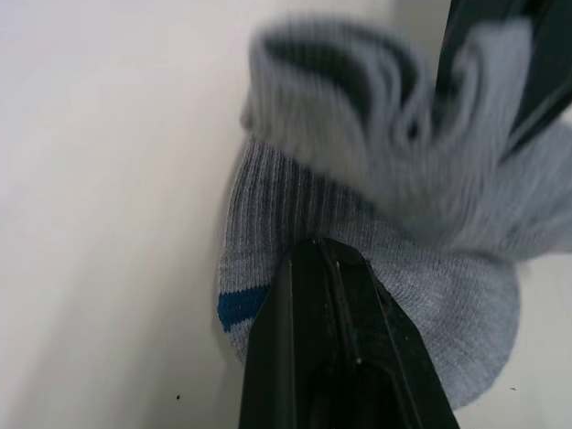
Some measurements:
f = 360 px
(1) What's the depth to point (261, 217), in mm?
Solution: 93
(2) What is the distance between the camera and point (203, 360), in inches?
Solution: 3.7
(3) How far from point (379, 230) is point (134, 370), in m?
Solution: 0.074
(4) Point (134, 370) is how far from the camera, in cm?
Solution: 9.4
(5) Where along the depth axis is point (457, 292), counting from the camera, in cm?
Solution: 9.0
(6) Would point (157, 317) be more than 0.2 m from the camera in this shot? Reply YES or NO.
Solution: NO
